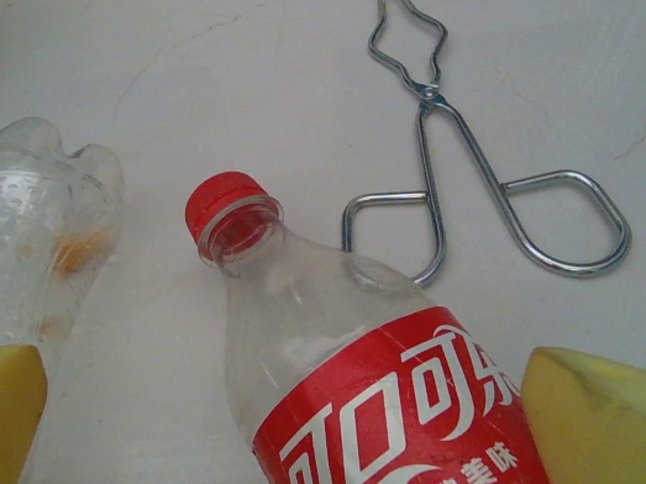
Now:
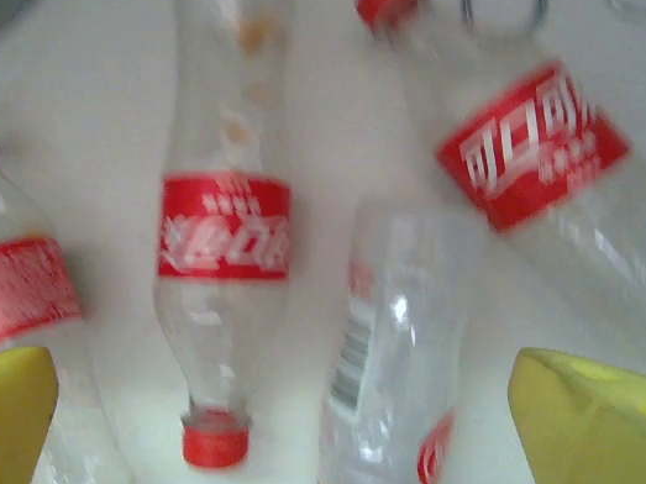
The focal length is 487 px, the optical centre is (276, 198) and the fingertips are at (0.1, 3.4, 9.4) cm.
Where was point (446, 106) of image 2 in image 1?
[270, 369]
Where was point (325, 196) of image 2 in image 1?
out of view
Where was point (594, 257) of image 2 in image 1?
out of view
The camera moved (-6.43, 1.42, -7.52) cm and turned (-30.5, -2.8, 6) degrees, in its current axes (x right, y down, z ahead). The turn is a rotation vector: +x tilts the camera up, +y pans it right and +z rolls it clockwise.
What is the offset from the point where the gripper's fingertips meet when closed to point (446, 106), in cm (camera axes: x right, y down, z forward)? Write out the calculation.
In image 1: (270, 369)
Lens distortion: small
Without the rotation = (270, 369) rotated by (30.5, 2.8, -6) degrees = (298, 101)
Parallax in x = 298 − 446 = -148 px
Pixels from centre = 298 − 276 = 22 px
Depth = (focal length × move right − pixels from centre × move ahead) ÷ parallax = (487 × (-6.43) − 22 × (-7.52)) ÷ (-148) = (-3131.41 − (-165.44)) ÷ (-148) = -2965.97 ÷ (-148) = 20.0 cm
Right of the camera = (x − centre x) × depth ÷ focal length = (446 − 276) × 20.0 ÷ 487 = 7.0 cm
Down from the camera = (y − centre y) × depth ÷ focal length = (106 − 198) × 20.0 ÷ 487 = -3.8 cm
Offset = (right, down, depth) − fingertips = (7.0, -3.8, 20.0) − (0.1, 3.4, 9.4) = (6.9, -7.2, 10.6) cm
Would the fingertips close on that exact spot? no
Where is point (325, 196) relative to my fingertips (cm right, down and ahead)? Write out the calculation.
In image 1: out of view, so can't triangulate
Depth ≈ 25.5 cm
Right of the camera = (x − centre x) × depth ÷ focal length = (325 − 276) × 25.5 ÷ 487 = 2.6 cm
Down from the camera = (y − centre y) × depth ÷ focal length = (196 − 198) × 25.5 ÷ 487 = -0.1 cm
Offset = (right, down, depth) − fingertips = (2.6, -0.1, 25.5) − (0.1, 3.4, 9.4) = (2.5, -3.5, 16.1) cm
Would the fingertips close on that exact spot? no
